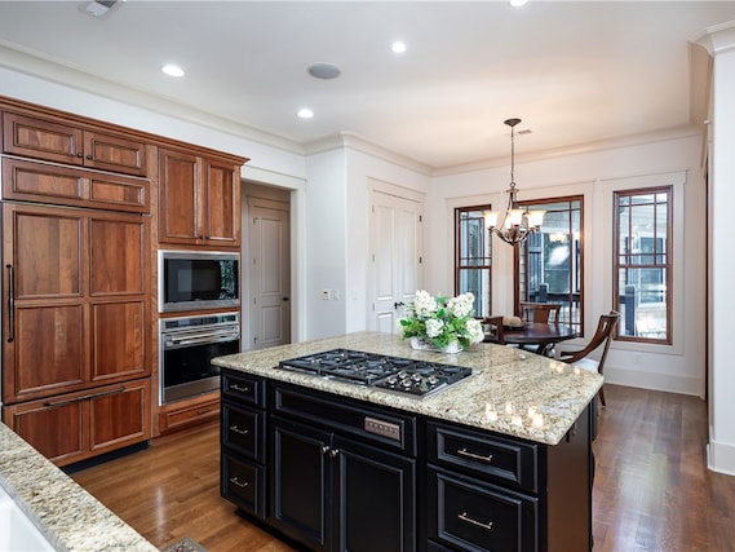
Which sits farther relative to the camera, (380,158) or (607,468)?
(380,158)

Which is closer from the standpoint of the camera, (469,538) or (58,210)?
(469,538)

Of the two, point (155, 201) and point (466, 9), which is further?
point (155, 201)

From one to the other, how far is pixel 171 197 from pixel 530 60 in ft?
9.50

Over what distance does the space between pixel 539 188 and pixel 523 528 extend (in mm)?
4826

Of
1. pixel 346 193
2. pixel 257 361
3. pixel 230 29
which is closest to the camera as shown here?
pixel 257 361

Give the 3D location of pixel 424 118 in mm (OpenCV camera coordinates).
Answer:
(566, -1564, 4255)

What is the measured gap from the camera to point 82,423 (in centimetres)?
297

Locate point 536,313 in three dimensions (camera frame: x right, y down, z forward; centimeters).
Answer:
(205, 45, 515)

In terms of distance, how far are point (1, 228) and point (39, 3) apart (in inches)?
51.6

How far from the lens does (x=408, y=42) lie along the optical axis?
9.34ft

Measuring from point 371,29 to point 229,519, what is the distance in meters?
3.02

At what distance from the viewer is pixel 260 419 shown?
217 cm

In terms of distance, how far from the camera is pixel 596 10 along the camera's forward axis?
249cm

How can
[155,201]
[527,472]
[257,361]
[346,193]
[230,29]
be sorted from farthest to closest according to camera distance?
1. [346,193]
2. [155,201]
3. [230,29]
4. [257,361]
5. [527,472]

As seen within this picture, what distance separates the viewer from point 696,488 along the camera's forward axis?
2.63 metres

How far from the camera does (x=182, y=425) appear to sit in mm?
3531

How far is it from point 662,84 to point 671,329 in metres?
2.64

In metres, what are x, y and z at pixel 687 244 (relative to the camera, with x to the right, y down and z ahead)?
(3.44, -0.33, 4.54)

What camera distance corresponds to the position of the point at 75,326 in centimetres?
293

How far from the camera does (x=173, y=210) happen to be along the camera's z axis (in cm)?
345

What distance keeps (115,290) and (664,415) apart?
187 inches

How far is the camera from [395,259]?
5.67 m
